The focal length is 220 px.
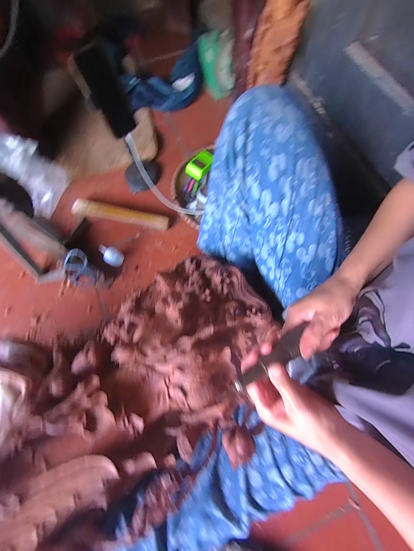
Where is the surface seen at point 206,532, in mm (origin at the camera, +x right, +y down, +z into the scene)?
(-1, 416, 350)

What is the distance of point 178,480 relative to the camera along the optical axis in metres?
0.288

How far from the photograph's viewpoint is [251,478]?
0.354 metres

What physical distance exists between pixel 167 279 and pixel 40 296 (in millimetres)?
420

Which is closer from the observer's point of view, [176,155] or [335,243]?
[335,243]

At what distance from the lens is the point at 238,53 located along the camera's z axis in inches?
24.60

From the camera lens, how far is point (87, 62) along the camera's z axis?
419 millimetres

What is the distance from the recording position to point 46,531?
0.274 m

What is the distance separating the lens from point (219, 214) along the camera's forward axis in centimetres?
44.8

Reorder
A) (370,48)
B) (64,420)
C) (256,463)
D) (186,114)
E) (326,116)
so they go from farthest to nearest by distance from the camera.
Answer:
(186,114)
(326,116)
(370,48)
(256,463)
(64,420)

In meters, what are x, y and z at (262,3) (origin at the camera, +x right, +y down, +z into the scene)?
(0.125, -0.618, 0.492)

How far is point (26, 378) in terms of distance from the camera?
0.407 m

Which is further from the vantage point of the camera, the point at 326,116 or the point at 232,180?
the point at 326,116

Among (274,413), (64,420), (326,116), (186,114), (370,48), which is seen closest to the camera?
(274,413)

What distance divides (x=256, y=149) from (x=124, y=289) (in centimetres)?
48.0

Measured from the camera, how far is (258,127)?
0.297m

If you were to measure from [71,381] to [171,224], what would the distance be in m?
0.458

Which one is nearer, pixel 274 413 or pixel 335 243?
pixel 274 413

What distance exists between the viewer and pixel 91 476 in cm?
29.2

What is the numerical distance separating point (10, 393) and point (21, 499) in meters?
0.189

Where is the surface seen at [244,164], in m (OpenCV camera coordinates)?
(0.055, -0.164, 0.320)

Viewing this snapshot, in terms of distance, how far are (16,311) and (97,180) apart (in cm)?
46.2

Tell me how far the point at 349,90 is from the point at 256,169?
1.416 ft
